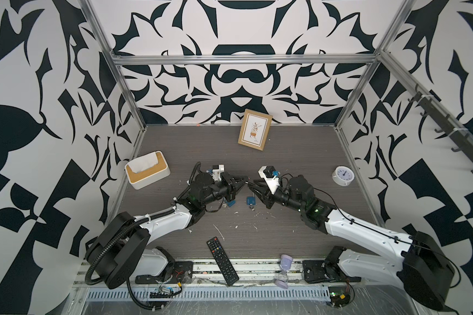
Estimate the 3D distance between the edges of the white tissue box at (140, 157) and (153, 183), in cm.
13.7
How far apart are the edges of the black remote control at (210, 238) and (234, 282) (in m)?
0.172
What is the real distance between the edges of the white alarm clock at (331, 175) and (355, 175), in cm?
11.1
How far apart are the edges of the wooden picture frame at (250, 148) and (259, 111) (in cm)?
19.9
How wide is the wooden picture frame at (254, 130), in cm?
15.3
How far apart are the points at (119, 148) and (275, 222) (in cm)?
82.0
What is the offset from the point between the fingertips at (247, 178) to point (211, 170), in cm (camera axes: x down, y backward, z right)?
-2.9, -0.8, -13.9
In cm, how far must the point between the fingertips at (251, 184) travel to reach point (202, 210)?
21.0
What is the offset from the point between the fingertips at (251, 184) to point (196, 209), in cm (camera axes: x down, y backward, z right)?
5.6, 12.4, -18.5
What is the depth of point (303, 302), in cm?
70.2
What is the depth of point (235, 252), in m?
0.804
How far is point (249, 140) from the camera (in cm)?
112.1
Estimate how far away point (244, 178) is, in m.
0.784
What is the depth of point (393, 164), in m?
0.871
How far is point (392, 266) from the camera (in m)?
0.503
